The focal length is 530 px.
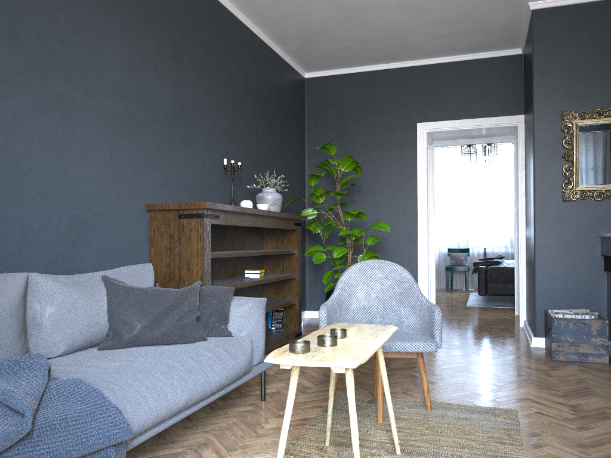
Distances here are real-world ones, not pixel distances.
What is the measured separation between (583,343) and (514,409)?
146 cm

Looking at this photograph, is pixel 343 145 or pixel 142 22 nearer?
pixel 142 22

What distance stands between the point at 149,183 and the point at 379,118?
3.48 meters

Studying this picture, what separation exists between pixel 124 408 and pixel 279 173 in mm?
4109

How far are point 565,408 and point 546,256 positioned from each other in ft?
6.49

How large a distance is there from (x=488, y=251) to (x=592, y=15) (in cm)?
612

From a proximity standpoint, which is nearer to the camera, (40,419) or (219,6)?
(40,419)

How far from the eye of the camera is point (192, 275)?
11.1ft

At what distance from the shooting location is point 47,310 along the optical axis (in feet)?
7.48

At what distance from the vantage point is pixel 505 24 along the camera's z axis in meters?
5.08

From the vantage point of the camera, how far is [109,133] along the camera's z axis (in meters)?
3.14

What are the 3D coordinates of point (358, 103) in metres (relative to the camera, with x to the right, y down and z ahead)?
(0.63, -1.60, 6.31)

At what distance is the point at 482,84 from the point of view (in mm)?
5855

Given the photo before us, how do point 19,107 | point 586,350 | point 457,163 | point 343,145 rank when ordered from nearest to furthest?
point 19,107 < point 586,350 < point 343,145 < point 457,163

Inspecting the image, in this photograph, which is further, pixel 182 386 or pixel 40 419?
pixel 182 386

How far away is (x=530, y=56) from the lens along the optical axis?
488 cm

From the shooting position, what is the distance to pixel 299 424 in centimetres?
265

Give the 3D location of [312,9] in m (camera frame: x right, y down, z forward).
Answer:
(0.07, -2.04, 4.73)

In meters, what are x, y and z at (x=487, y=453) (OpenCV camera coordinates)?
(0.78, 0.93, 2.27)

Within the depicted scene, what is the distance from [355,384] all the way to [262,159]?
2.67m

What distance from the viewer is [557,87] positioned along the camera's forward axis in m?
4.57

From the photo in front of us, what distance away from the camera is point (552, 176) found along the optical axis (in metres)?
4.58

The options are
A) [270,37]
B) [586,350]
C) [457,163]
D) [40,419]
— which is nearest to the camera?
[40,419]
